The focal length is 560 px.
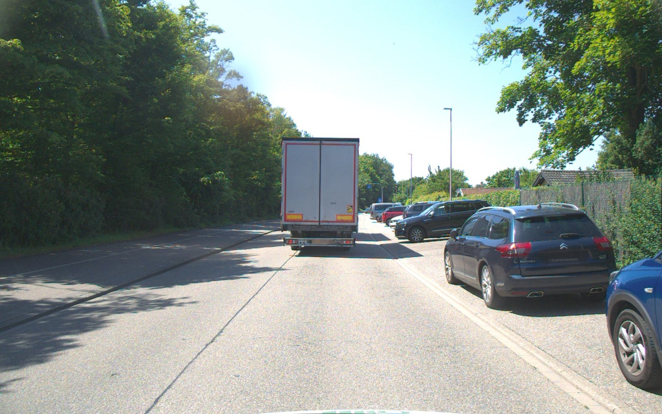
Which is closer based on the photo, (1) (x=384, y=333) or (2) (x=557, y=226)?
(1) (x=384, y=333)

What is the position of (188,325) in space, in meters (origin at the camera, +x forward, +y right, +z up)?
(7.53, -2.00, -1.57)

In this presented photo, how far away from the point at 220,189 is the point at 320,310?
3196 centimetres

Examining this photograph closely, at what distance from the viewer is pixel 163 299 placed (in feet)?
32.4

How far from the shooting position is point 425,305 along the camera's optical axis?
29.6ft

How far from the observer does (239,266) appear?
1548cm

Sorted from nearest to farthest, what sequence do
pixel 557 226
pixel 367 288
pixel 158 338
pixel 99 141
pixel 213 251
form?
pixel 158 338
pixel 557 226
pixel 367 288
pixel 213 251
pixel 99 141

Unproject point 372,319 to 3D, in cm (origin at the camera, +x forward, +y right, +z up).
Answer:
(768, 50, -153)

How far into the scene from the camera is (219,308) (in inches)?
342

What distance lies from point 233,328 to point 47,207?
13957mm

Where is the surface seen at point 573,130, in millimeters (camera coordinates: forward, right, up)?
(18318, 7787, 2285)

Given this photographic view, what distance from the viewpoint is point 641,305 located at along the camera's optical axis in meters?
4.72

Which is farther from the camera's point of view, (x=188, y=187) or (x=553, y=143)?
(x=188, y=187)

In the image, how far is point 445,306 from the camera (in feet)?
29.1

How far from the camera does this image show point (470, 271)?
9.65 m

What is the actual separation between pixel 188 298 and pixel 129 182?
18.8 m

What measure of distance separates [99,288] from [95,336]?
4.63 metres

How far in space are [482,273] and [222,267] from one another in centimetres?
842

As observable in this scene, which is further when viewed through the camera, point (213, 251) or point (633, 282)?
point (213, 251)

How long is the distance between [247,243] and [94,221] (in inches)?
280

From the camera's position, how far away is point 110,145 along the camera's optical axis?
23839 millimetres

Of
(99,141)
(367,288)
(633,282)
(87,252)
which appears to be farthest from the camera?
(99,141)

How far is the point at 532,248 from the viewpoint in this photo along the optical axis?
789 centimetres
